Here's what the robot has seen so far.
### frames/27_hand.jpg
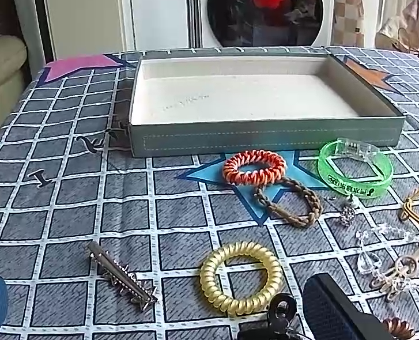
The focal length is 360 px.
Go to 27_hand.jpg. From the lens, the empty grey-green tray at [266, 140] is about 335 millimetres away.
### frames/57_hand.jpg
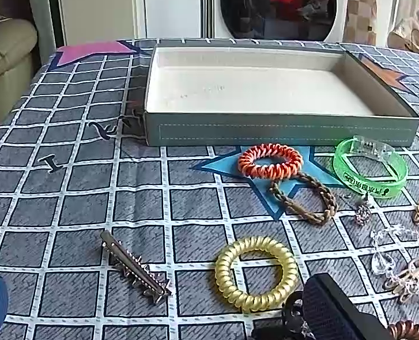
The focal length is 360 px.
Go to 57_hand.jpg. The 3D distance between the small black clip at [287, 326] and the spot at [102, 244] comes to 129 millimetres.
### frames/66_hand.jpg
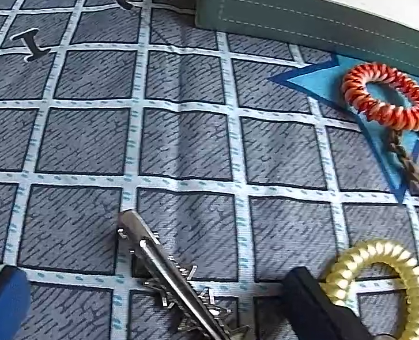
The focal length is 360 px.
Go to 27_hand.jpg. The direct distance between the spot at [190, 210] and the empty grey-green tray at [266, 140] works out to 109 millimetres.
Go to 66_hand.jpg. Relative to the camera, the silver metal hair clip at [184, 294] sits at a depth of 109 millimetres.
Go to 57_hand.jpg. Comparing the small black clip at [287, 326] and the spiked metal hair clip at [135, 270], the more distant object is the spiked metal hair clip.
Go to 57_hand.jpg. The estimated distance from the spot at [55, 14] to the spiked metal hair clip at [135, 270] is 1144 millimetres.
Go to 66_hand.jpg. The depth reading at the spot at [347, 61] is 199 millimetres.
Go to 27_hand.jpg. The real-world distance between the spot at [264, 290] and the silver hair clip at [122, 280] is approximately 88 millimetres.
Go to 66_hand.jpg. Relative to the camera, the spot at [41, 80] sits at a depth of 155 millimetres.
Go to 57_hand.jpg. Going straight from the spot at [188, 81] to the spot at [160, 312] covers 322 millimetres.
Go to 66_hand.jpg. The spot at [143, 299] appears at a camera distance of 111 millimetres.
